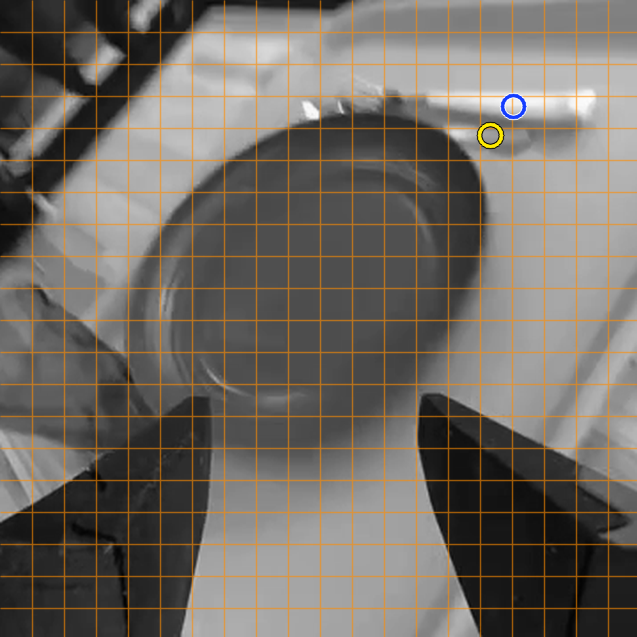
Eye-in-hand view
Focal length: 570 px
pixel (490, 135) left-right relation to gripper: Right.
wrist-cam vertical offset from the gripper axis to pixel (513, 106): Up 55 mm.
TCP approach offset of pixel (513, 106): 288 mm.
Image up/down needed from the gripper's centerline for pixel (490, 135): Up.
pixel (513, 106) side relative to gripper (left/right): Right.
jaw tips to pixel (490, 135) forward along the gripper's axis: 286 mm.
